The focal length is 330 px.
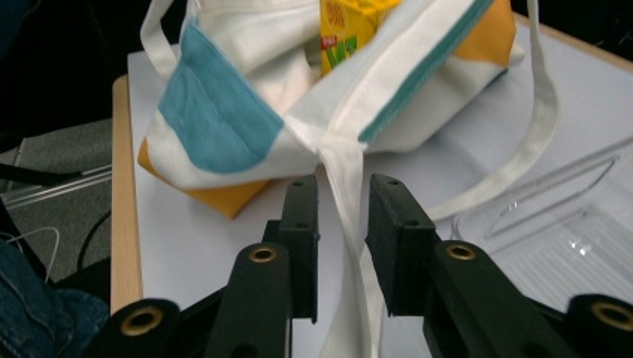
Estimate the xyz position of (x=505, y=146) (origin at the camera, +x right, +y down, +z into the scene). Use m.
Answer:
(0.167, -0.028, 0.284)

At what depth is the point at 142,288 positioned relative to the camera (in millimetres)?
216

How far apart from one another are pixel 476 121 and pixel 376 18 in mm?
147

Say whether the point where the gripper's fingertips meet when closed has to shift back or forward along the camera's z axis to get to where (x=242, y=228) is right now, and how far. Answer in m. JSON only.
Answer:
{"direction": "forward", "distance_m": 0.129}

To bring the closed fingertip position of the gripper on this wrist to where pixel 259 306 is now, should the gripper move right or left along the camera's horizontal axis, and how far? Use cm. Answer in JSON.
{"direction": "left", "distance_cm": 1.8}

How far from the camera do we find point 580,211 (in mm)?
237

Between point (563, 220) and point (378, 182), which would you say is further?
point (563, 220)

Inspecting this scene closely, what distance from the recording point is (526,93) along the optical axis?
334 mm

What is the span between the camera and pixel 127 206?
0.877 feet

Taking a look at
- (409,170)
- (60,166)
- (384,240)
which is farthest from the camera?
(60,166)

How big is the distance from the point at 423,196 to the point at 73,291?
337 millimetres

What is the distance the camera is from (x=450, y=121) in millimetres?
310

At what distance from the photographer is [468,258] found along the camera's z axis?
67mm

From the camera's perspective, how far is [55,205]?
1.163 meters

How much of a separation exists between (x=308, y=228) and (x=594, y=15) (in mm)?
1697

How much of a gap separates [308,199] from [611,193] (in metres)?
0.277

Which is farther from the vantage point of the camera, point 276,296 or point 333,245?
point 333,245

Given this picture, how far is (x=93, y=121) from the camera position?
1314 millimetres

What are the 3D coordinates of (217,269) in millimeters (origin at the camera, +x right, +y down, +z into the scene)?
(-67, 62, 221)

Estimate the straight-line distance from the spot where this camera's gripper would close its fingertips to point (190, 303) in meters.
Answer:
0.148

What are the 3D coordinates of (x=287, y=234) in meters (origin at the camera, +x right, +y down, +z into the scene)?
(-0.006, 0.013, 0.073)

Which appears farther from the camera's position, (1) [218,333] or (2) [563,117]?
(2) [563,117]

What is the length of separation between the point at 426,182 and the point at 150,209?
0.222 metres

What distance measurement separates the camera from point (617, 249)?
8.46 inches

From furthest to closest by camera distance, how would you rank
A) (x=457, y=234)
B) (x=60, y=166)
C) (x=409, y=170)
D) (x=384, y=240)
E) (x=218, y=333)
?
(x=60, y=166) → (x=409, y=170) → (x=457, y=234) → (x=384, y=240) → (x=218, y=333)

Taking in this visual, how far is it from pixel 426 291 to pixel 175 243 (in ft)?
0.679

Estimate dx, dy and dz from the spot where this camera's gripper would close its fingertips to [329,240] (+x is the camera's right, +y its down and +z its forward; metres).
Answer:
(0.001, 0.038, 0.120)
